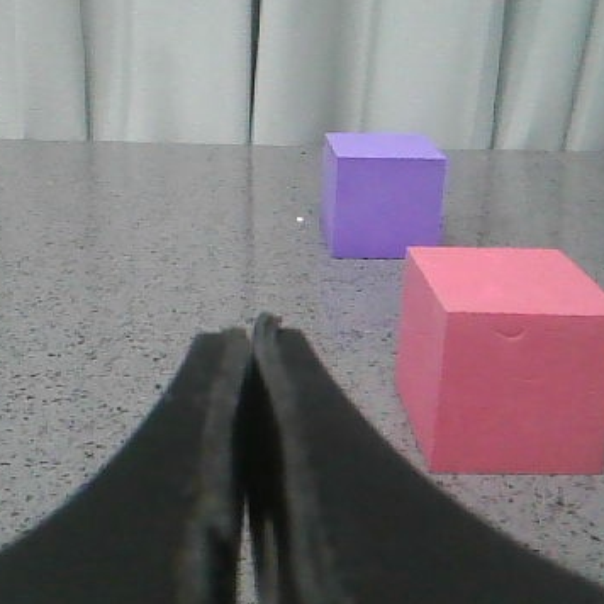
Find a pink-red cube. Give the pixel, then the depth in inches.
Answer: (x=508, y=357), 10.8in
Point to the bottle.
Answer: I don't see any bottle in this image.
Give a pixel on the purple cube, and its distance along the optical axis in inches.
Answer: (x=382, y=194), 18.3in
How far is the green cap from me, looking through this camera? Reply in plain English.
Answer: I can't see the green cap here.
